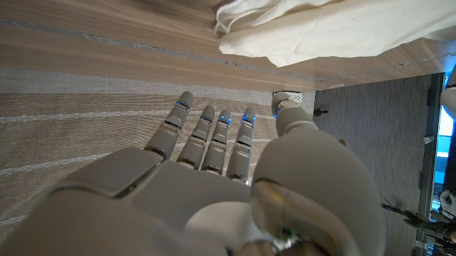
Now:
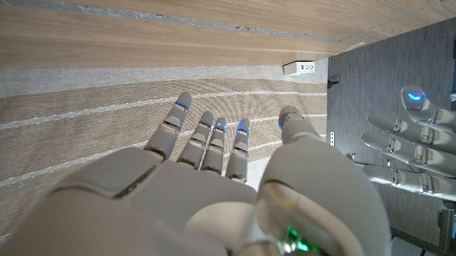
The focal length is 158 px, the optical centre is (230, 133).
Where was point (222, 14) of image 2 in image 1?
[212, 52]
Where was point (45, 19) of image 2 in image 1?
[51, 39]
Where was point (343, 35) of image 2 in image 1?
[323, 77]
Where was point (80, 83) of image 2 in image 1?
[74, 88]
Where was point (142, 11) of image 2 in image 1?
[139, 43]
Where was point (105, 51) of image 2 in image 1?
[103, 65]
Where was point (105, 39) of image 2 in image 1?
[104, 57]
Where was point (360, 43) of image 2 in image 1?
[340, 84]
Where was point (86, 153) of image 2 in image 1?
[69, 155]
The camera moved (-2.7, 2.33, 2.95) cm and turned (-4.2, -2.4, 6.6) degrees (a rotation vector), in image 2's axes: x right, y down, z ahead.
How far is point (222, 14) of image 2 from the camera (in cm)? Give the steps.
Same point in image 1: (212, 52)
Lens distortion: small, but non-square pixels can throw off triangulation
Estimated depth ≈ 26.3 cm
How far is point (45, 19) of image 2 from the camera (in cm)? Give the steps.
Same point in image 1: (51, 39)
Lens distortion: small, but non-square pixels can throw off triangulation
Estimated depth ≈ 21.2 cm
